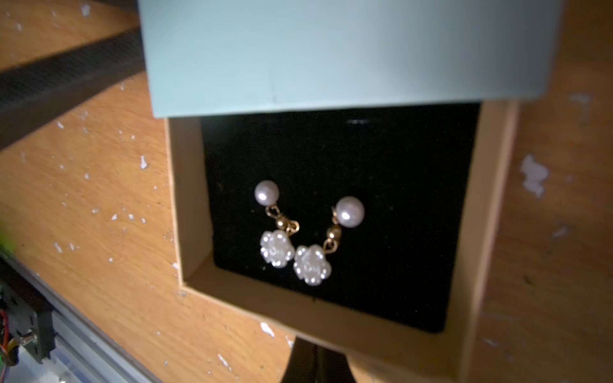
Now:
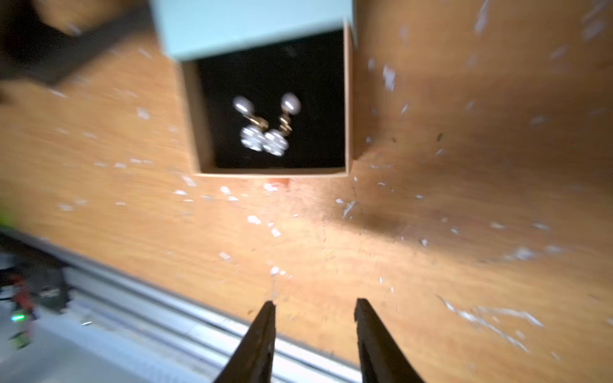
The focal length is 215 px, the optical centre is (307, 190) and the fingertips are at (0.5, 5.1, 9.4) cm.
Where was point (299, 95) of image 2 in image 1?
[367, 198]
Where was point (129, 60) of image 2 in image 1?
[138, 99]
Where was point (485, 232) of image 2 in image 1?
out of view
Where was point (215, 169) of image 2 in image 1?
[210, 269]
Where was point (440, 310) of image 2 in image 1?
out of view
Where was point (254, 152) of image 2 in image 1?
[275, 264]
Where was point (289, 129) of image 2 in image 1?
[338, 245]
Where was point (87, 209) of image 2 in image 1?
[79, 257]
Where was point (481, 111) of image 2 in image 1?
out of view
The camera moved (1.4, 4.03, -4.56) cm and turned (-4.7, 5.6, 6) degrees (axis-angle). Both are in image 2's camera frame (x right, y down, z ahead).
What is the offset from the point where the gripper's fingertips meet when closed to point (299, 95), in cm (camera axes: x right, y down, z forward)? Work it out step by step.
In image 1: (367, 198)
Lens distortion: small, but non-square pixels can throw off triangulation
Depth: about 10.9 cm
Right of the camera: about -0.4 cm
Down from the camera: about -4.5 cm
Offset = (right, down, depth) - fingertips = (-0.4, -4.5, 10.9) - (0.5, 5.1, 9.4) = (-0.9, -9.6, 1.5) cm
Would the fingertips close on that exact spot? no
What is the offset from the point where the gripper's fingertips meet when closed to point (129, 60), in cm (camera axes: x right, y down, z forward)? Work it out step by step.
In image 1: (138, 99)
Lens distortion: small
Without the rotation = (138, 99) rotated by (4.7, -5.6, -6) degrees = (82, 90)
Shift in x = 82 - 129 = -47 px
Pixels from centre = 82 - 307 = -225 px
Depth = (focal length * move right - pixels from centre * move ahead) / shift = (215 * 1.4 - (-225) * (-4.56)) / (-47) = (301 - 1026) / (-47) = -725 / (-47) = 15.4 cm
Right of the camera: about -12.8 cm
Down from the camera: about -8.7 cm
Offset = (right, down, depth) - fingertips = (-12.8, -8.7, 15.4) - (0.5, 5.1, 9.4) = (-13.3, -13.8, 6.0) cm
Would the fingertips close on that exact spot? no
